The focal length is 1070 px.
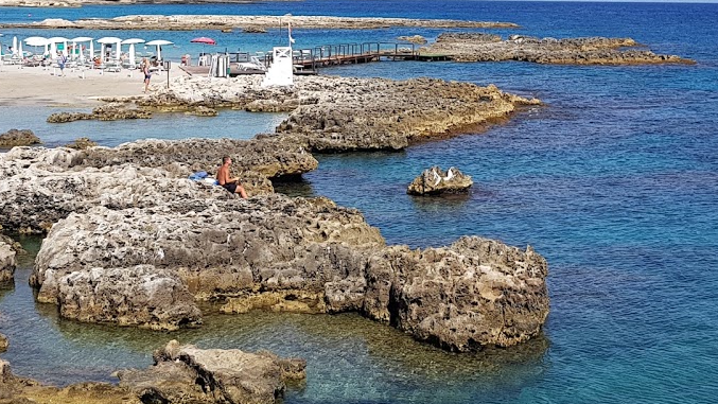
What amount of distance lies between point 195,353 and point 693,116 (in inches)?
1599

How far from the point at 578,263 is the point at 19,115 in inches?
1073

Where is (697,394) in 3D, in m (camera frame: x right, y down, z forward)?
(5.13, 2.90, 16.54)

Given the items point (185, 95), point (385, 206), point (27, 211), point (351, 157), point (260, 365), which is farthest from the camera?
point (185, 95)

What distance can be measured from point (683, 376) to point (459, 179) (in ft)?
47.6

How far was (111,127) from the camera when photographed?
135 ft

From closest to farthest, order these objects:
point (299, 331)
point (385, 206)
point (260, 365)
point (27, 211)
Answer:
1. point (260, 365)
2. point (299, 331)
3. point (27, 211)
4. point (385, 206)

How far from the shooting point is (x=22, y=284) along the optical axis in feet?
69.3

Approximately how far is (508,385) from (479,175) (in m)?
18.1

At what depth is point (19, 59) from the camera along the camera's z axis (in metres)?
64.3

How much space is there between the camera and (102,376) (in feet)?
54.0

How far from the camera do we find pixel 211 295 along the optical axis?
795 inches

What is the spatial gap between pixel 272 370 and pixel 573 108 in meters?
39.9

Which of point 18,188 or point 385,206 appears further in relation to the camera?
point 385,206

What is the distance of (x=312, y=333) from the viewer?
1880cm

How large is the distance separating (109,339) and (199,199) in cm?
527

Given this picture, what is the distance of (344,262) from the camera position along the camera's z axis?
67.0 feet

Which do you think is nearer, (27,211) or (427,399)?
(427,399)

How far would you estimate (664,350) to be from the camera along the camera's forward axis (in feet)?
60.4

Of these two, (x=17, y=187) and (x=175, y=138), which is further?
(x=175, y=138)

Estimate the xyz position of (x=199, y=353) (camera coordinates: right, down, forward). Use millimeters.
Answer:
(-2310, 2178, 15763)

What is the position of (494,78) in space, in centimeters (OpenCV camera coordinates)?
(917, -832, 7154)

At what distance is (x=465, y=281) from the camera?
18.6m
